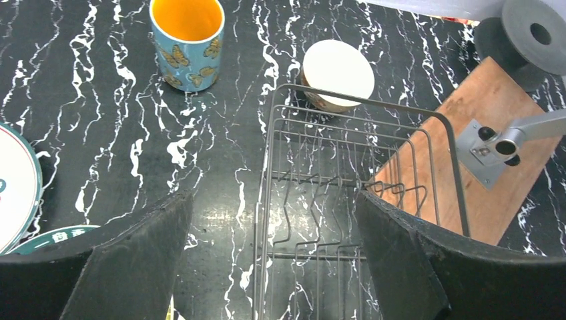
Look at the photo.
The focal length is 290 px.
If the camera pans steadily, which direction, left or right, keeps the blue butterfly mug in view the longest?
=> left
Poking the blue butterfly mug so it moves toward the image's vertical centre line: left or right side?
=> left
